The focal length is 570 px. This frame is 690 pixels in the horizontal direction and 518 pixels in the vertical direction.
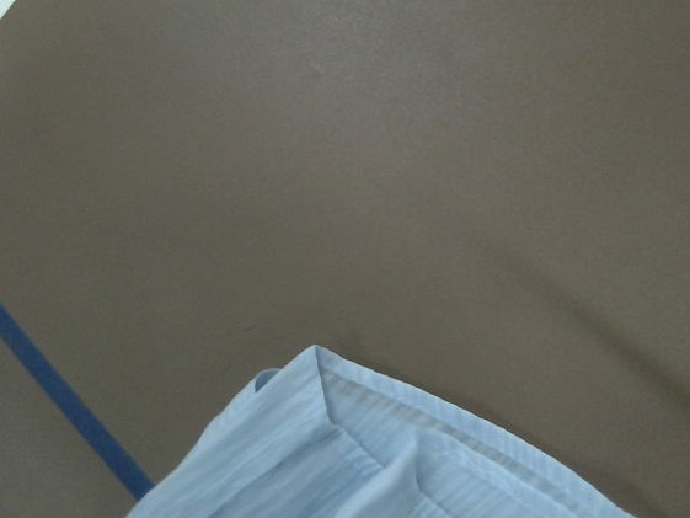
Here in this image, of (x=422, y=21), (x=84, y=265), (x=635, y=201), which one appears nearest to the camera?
(x=635, y=201)

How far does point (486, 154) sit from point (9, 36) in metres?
0.229

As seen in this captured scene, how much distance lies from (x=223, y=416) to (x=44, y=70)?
0.179 m

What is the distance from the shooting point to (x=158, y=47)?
0.251m

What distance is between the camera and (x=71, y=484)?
23.9 cm

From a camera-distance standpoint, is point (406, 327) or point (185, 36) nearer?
point (406, 327)

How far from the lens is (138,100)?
0.250 m

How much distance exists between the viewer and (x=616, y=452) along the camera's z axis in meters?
0.196

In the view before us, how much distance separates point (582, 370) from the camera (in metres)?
0.201

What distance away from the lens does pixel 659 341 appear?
7.70 inches

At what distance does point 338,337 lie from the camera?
0.727 ft

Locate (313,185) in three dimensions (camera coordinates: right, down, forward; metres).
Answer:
(-0.013, -0.030, 0.229)

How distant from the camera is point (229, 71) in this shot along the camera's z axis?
0.242 metres

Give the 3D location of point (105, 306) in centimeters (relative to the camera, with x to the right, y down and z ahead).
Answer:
(-10.2, 2.0, 24.3)

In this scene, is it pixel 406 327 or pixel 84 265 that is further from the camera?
pixel 84 265

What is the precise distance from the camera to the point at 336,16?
0.234 meters

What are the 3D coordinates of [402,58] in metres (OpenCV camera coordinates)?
(0.023, -0.080, 0.226)

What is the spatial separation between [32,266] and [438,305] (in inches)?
7.04

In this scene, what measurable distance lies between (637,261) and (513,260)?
1.65 inches

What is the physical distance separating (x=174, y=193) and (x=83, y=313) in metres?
0.065

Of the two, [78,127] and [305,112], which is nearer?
[305,112]

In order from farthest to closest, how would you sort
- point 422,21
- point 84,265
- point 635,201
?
point 84,265 → point 422,21 → point 635,201

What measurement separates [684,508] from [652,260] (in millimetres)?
84
